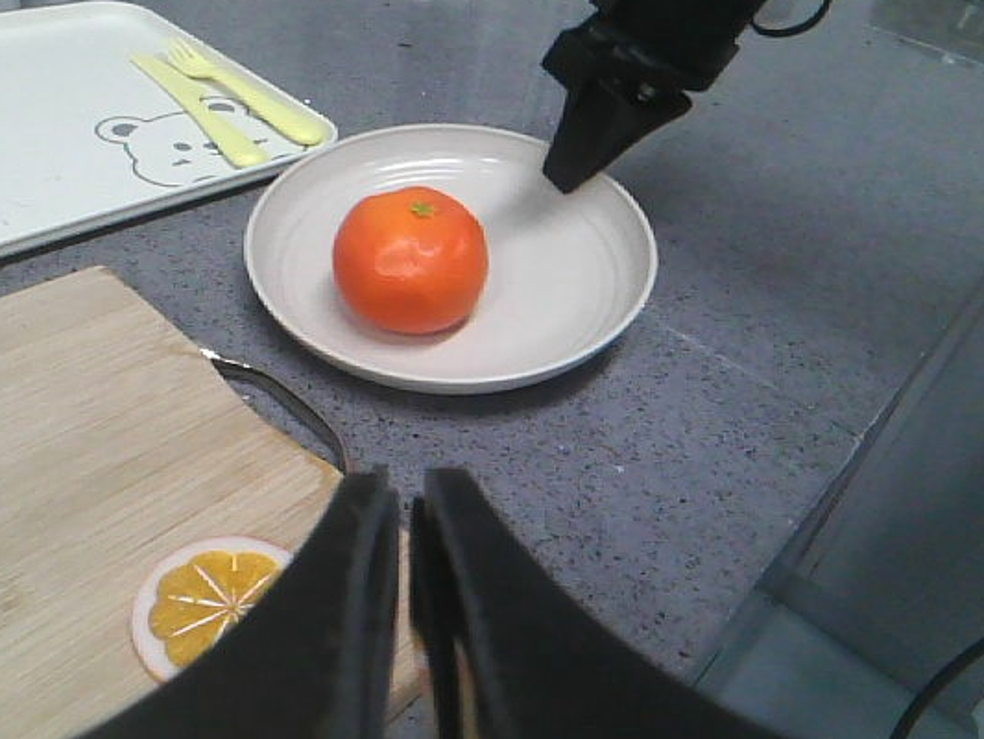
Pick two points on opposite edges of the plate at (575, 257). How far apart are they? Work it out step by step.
Actual size ≈ 20.1 cm
Opposite edges: (246, 258), (656, 258)
Apparent size = 656 − 246 = 410 px
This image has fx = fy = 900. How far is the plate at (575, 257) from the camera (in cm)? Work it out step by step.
Distance = focal length × actual size ÷ apparent size = 900 × 20.1 ÷ 410 = 44.1 cm
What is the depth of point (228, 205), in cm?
50.7
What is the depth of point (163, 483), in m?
0.32
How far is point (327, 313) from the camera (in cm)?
43.6
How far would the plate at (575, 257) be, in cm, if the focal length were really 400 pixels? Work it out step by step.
Distance = focal length × actual size ÷ apparent size = 400 × 20.1 ÷ 410 = 19.6 cm
